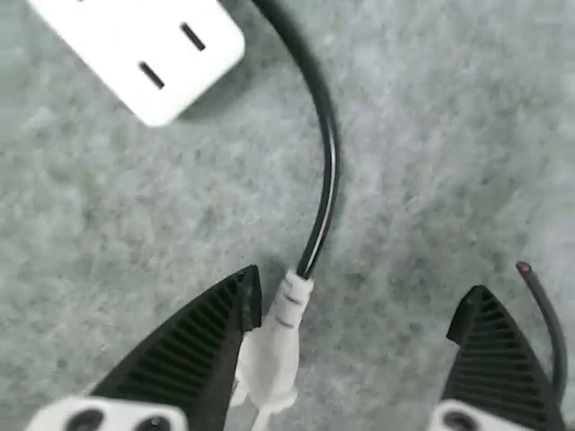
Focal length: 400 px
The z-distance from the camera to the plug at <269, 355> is 13.1 centimeters.
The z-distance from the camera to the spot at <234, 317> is 10.5 centimeters.
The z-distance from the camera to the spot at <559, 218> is 13.6 centimeters.
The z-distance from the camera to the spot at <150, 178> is 11.5 centimeters.
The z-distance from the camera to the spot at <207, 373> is 8.7 centimeters.
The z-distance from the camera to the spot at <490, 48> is 11.4 centimeters.
